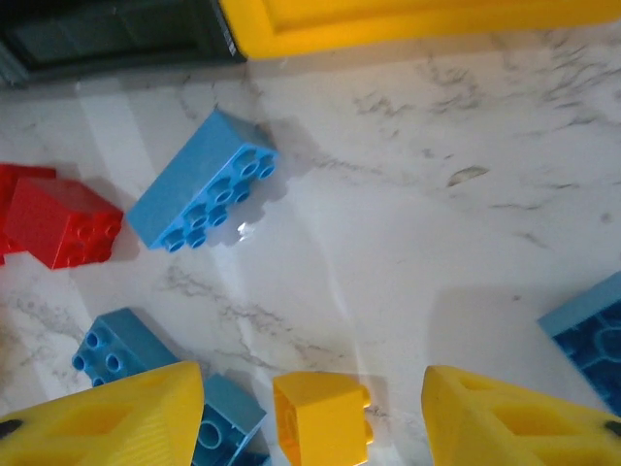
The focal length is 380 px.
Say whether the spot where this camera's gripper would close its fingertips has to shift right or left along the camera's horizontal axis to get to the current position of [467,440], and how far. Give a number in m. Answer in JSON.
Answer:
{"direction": "right", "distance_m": 0.028}

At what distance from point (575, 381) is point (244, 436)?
0.434ft

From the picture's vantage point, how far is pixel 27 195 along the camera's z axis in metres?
0.183

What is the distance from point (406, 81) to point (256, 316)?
122mm

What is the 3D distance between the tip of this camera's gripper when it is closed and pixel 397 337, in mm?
76

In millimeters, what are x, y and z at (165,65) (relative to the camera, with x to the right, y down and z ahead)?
(-60, -70, 156)

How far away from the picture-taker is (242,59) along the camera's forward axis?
0.480ft

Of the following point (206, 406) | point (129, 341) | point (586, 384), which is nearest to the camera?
point (586, 384)

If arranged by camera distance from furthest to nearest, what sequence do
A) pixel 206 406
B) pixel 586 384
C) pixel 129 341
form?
pixel 129 341 → pixel 206 406 → pixel 586 384

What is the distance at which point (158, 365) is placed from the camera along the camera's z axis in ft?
0.610

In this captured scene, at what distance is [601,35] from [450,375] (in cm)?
12.9

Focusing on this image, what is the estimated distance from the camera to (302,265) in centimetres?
17.2

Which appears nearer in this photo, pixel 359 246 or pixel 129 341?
pixel 359 246

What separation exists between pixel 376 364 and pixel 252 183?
0.321 feet

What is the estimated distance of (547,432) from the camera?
0.225ft

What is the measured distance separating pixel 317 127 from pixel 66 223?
124 millimetres

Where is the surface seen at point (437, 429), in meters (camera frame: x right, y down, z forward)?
(0.028, 0.043, 0.084)

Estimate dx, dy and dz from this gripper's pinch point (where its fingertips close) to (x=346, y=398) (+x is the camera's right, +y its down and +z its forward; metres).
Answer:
(0.014, 0.028, 0.058)

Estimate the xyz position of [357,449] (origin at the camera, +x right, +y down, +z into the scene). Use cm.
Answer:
(1.9, 8.6, 15.2)

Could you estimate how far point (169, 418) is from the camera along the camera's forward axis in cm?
7.5

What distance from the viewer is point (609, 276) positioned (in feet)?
0.437

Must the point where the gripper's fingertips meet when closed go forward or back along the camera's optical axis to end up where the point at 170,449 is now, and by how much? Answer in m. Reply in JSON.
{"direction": "back", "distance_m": 0.018}

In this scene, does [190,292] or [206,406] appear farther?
[190,292]

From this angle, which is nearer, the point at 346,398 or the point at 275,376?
the point at 346,398

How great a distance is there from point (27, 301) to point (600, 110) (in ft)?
1.004

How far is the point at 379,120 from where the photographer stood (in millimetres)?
156

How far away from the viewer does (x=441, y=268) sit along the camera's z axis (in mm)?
152
